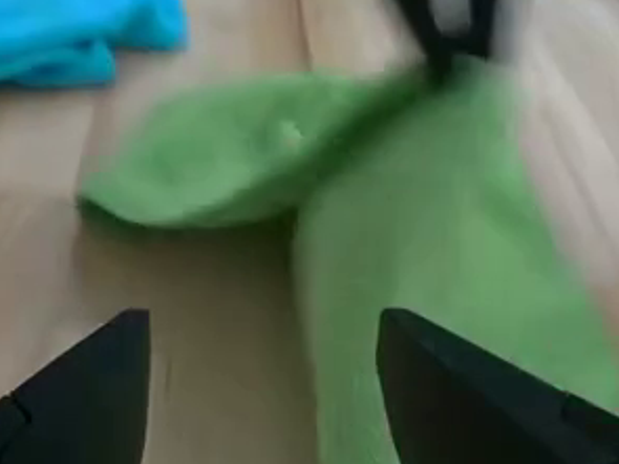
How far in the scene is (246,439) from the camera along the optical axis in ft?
0.893

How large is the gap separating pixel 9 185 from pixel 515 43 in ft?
1.376

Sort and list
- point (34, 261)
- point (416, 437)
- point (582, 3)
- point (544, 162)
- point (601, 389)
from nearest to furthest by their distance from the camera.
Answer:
1. point (416, 437)
2. point (34, 261)
3. point (601, 389)
4. point (544, 162)
5. point (582, 3)

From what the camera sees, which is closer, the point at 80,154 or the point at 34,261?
the point at 34,261

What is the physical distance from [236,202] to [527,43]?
36.3 centimetres

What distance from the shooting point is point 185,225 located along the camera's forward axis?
0.323m

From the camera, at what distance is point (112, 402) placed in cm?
7.5

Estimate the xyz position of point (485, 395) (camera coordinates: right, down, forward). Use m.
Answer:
(0.019, 0.018, 0.079)

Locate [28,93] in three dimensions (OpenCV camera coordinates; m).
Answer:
(-0.161, -0.079, 0.370)

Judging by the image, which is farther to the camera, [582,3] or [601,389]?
[582,3]

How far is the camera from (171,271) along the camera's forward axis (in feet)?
1.039

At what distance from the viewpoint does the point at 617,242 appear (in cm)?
42.8

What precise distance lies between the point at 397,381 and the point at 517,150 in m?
0.388

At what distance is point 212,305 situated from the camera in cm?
31.1

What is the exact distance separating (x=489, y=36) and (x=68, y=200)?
0.226 meters

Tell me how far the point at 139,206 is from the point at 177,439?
0.111m

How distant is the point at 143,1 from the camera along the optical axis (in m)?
0.417

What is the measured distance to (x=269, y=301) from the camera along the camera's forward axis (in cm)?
32.3

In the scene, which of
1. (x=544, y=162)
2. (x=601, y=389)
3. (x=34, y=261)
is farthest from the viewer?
(x=544, y=162)

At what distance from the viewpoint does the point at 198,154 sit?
0.333 metres

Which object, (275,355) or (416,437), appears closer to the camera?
(416,437)

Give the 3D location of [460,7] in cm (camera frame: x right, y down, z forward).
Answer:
(3.8, -5.7, 17.9)

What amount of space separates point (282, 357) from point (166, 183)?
9.9 centimetres
